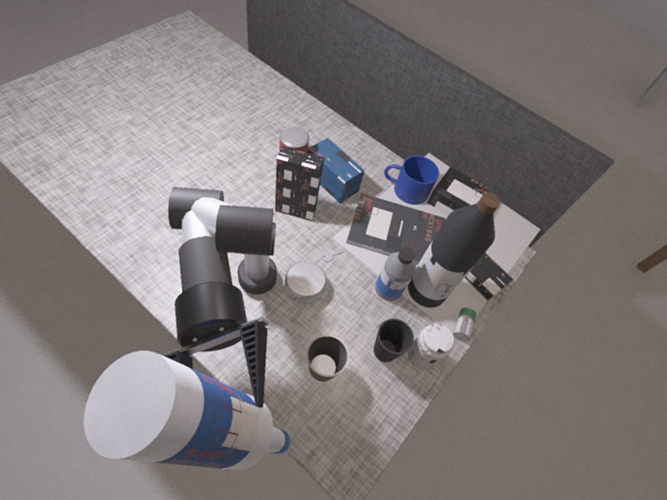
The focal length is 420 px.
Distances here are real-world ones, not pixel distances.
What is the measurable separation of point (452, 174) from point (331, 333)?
505mm

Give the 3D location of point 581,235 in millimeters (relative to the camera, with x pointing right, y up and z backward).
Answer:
(1189, 70, -2034)

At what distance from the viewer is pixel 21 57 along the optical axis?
2.158 metres

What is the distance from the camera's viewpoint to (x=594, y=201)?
2.170m

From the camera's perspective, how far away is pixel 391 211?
1.006m

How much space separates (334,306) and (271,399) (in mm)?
221

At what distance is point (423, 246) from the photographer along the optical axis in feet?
3.163

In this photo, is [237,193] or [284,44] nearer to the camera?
[237,193]

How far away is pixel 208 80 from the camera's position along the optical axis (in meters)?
1.186

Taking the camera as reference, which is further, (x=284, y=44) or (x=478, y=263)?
(x=284, y=44)

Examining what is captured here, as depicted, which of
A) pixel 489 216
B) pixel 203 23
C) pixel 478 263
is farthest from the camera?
pixel 203 23

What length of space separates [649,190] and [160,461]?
2706 mm

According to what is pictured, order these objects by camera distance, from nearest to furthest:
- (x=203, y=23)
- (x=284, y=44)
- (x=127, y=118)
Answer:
(x=127, y=118) → (x=203, y=23) → (x=284, y=44)

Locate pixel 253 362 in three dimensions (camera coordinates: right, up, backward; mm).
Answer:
(-85, -121, -454)

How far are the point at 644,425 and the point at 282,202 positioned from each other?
161.1 cm

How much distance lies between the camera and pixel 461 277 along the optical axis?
31.14 inches

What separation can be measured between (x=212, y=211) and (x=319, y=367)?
392mm

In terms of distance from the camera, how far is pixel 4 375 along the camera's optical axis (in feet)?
4.508

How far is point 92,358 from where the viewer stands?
4.716 ft

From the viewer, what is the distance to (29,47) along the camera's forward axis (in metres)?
2.202

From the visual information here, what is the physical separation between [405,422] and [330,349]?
0.187 m

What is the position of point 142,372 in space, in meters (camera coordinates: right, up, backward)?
(-0.144, -0.093, -0.322)
